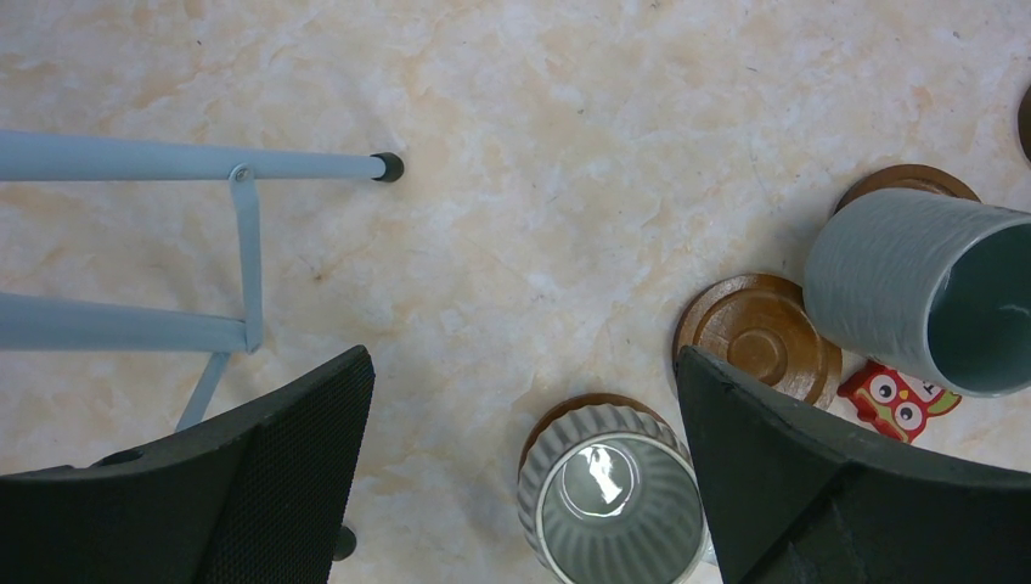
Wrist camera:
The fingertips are 203 mm off the tabletop.
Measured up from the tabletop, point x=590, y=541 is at 22 mm.
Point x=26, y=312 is 180 mm above the tabletop.
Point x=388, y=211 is 0 mm above the tabletop.
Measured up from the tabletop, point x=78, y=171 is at 201 mm.
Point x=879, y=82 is 0 mm above the tabletop.
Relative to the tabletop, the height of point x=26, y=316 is 180 mm.
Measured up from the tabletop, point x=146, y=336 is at 120 mm.
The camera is 353 mm above the tabletop.
